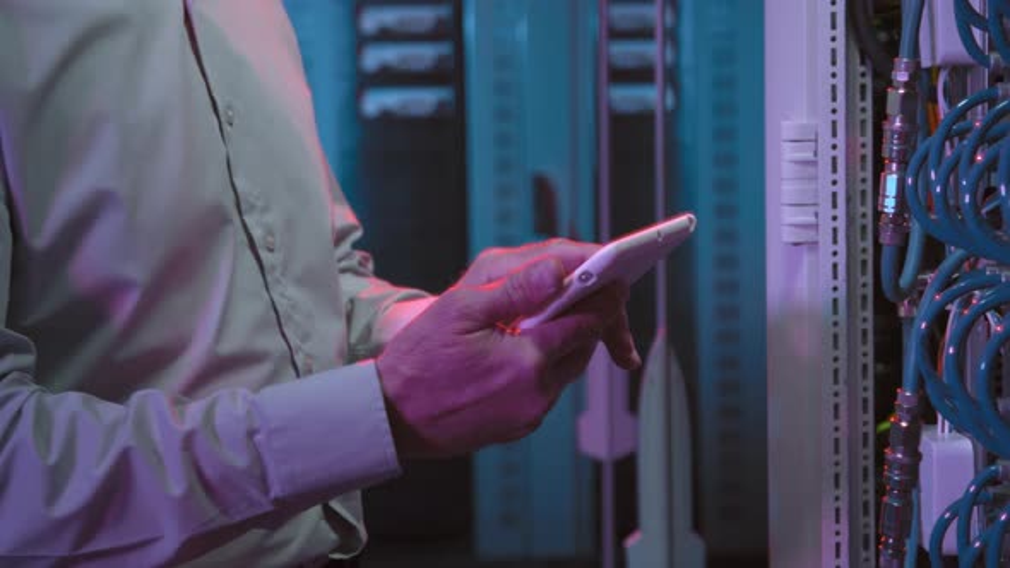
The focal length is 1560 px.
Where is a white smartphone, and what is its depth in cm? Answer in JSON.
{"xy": [618, 264], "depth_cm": 95.4}
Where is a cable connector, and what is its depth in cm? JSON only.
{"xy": [897, 151], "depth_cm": 113.0}
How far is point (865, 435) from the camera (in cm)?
126.2
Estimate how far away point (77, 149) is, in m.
0.98
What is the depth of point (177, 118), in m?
1.03
